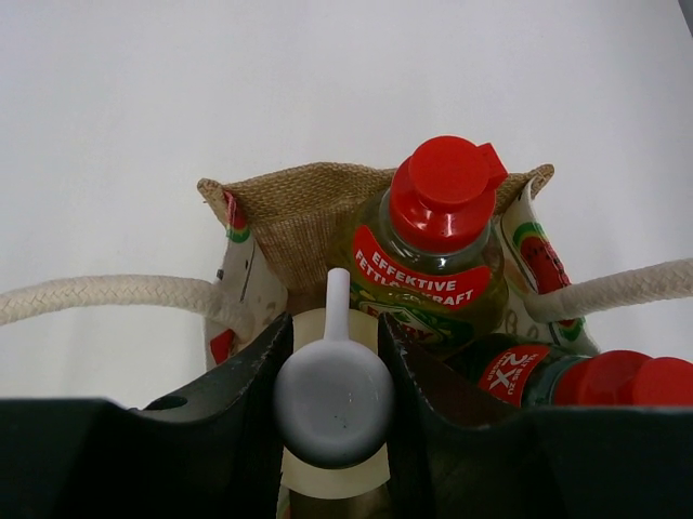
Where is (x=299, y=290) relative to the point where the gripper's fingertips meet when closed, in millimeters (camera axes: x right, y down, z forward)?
(-28, -2, 136)

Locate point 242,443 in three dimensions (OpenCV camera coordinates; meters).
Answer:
(-0.018, 0.032, 0.074)

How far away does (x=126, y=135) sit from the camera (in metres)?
0.37

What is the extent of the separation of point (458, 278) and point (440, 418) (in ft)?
0.26

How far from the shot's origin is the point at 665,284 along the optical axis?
10.3 centimetres

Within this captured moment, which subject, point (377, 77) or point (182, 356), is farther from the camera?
point (377, 77)

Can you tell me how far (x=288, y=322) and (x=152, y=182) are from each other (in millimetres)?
272

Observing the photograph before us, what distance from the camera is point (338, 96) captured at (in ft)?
1.22

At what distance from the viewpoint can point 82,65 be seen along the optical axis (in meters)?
0.40

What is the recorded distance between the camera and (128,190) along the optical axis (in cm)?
34.7

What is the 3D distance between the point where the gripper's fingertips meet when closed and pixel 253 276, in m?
0.06

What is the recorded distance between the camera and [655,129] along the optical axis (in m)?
0.35

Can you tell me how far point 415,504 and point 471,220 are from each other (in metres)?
0.07

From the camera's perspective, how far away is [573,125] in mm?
351

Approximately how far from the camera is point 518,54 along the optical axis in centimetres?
38.0

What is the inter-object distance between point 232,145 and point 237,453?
1.069 feet

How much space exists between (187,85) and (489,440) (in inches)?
16.34

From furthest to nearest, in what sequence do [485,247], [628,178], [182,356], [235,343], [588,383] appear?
[628,178], [182,356], [235,343], [485,247], [588,383]

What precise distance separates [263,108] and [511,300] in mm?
284

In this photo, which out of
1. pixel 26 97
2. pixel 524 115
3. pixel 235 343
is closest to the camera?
pixel 235 343

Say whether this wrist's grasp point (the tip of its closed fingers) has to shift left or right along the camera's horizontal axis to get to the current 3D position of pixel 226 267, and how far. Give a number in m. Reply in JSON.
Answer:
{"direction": "left", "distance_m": 0.041}

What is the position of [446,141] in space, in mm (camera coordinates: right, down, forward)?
(26, -32, 111)

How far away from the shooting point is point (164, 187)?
346 millimetres

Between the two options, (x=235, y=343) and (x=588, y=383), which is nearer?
(x=588, y=383)

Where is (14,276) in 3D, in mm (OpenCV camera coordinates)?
(-257, 10, 325)

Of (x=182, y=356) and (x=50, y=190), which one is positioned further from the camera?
(x=50, y=190)

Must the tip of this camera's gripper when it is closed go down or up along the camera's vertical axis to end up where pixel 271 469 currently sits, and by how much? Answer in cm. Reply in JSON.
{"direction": "down", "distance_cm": 3.0}
